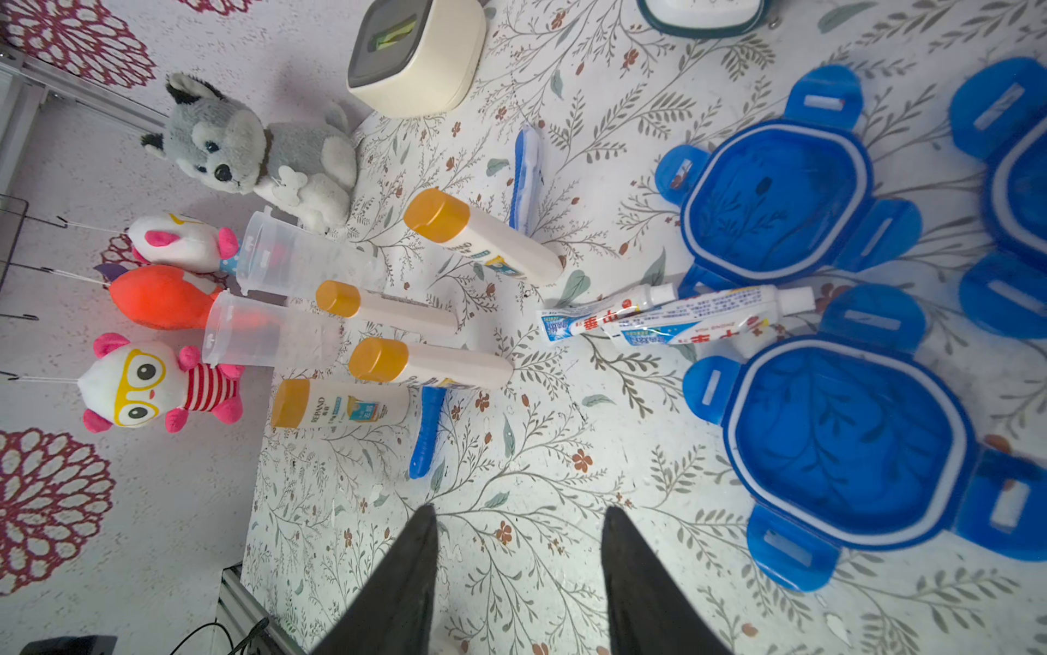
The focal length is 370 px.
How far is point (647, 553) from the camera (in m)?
0.08
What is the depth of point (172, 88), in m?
0.44
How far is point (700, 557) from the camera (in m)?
0.20
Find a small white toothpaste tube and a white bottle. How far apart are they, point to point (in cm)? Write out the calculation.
Small white toothpaste tube: pixel (565, 321), depth ≈ 25.6 cm
White bottle: pixel (452, 224), depth ≈ 20.9 cm
Offset in the image plane ≈ 8.7 cm
Depth offset = 25.6 - 20.9 = 4.7 cm
Straight-line distance = √(offset in the image plane² + depth offset²) = √(8.7² + 4.7²) = 9.9 cm
